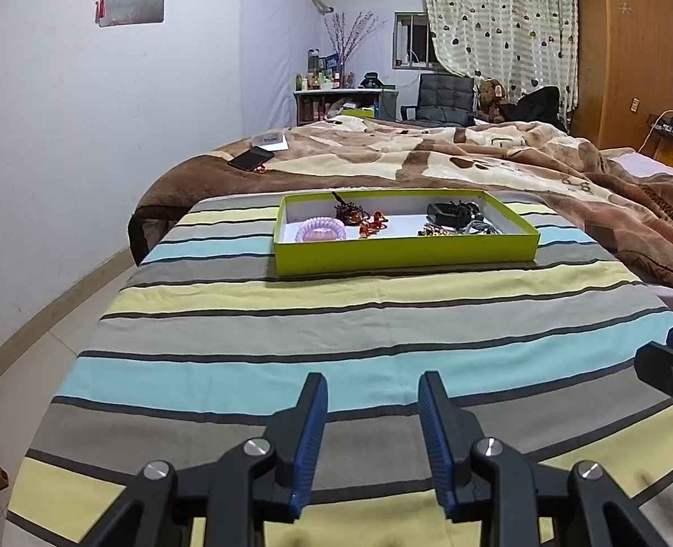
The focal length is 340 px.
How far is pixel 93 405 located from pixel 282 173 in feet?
2.600

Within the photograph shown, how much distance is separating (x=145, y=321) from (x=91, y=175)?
1.358m

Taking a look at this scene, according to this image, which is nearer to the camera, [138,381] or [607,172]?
[138,381]

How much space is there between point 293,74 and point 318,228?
2553 mm

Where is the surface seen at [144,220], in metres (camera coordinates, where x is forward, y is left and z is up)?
(0.862, 0.551, 0.155)

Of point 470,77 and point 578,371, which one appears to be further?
point 470,77

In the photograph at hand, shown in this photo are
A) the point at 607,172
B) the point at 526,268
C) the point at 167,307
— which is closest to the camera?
the point at 167,307

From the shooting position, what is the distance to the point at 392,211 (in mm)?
447

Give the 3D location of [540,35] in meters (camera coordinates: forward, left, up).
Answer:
(1.831, -1.513, 1.911)

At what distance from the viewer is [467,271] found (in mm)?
314

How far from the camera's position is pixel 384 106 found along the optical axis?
240.5cm

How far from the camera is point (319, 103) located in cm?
259.0

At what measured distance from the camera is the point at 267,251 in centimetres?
36.7

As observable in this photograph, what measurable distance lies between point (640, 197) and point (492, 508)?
1156 millimetres

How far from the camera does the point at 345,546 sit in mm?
114

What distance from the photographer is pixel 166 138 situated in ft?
4.938

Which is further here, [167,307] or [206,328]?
[167,307]

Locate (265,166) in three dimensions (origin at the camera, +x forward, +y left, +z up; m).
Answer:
(0.920, 0.204, 0.300)

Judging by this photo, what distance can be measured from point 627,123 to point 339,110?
6.827ft

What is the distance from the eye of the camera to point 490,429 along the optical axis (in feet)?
0.532

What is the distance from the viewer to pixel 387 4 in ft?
7.291

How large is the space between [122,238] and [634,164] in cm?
247.8

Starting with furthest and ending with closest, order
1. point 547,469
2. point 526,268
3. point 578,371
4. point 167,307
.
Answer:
point 526,268 → point 167,307 → point 578,371 → point 547,469
